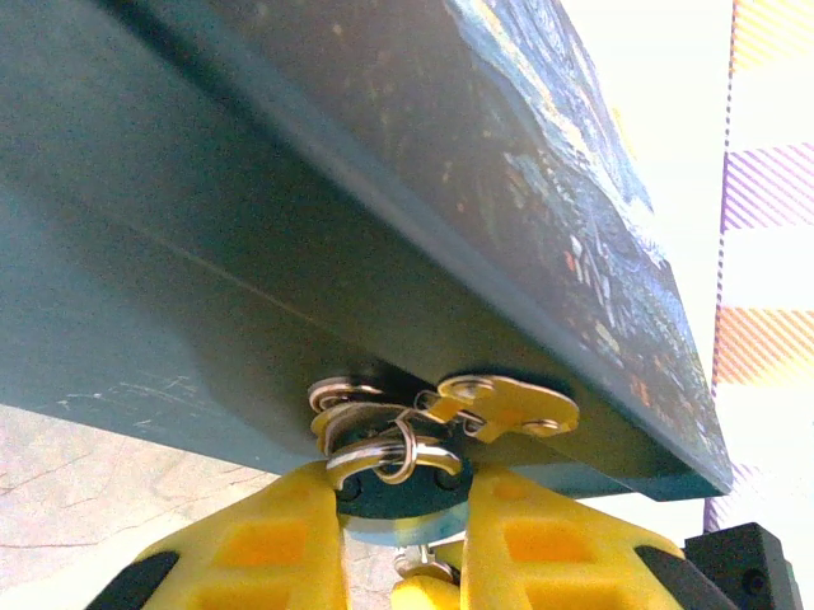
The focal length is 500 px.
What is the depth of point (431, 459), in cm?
8.0
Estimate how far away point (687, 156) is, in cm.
42.5
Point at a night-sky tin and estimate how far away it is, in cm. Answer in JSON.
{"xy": [382, 191], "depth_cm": 3.9}
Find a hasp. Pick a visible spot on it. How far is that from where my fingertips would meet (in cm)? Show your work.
Where the fingertips would meet: at (404, 495), depth ≈ 9.3 cm
Hasp: at (506, 404), depth ≈ 6.6 cm
Forward = object depth − fingertip depth = 6.6 − 9.3 = -2.7 cm
Right of the fingertips ≈ 1.3 cm
Down from the fingertips ≈ -2.2 cm
Straight-line distance = √(forward² + right² + down²) = √((-2.7)² + 1.3² + (-2.2)²) = 3.7 cm
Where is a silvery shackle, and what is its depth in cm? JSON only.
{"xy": [382, 447], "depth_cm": 7.7}
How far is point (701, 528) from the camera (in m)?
0.544
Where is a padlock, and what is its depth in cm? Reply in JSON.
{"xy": [397, 493], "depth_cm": 8.4}
